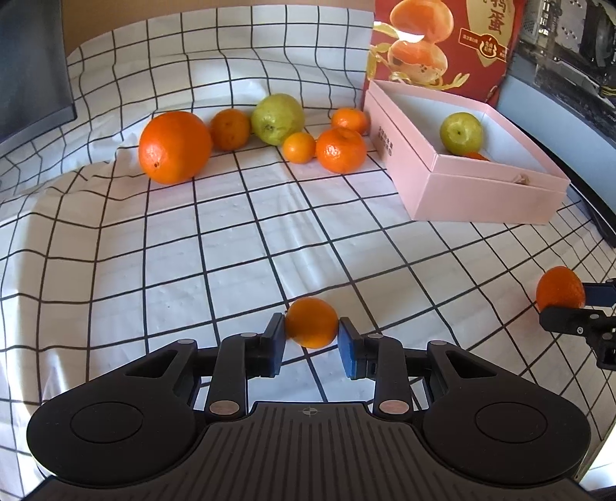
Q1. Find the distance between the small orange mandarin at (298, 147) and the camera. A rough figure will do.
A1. approximately 0.27m

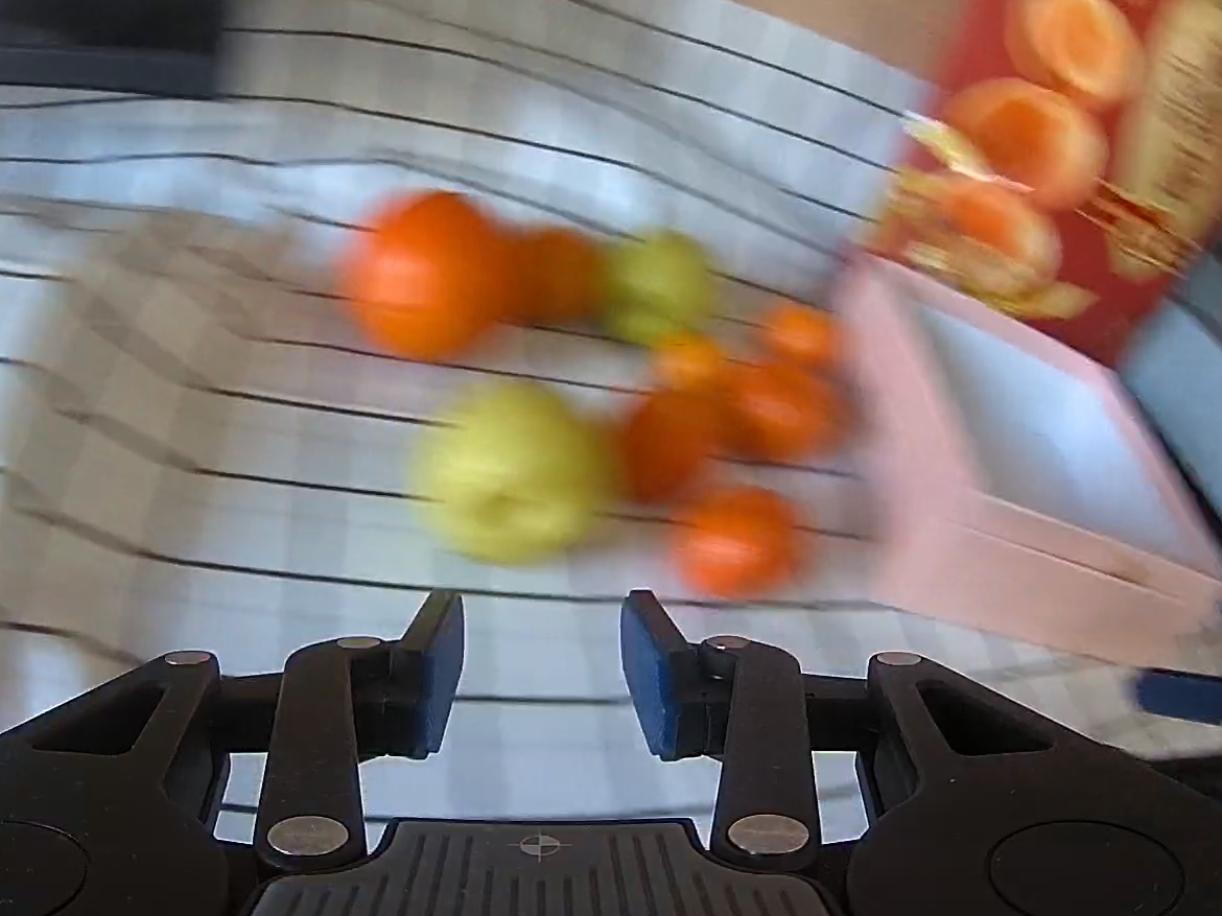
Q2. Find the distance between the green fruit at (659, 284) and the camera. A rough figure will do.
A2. approximately 0.35m

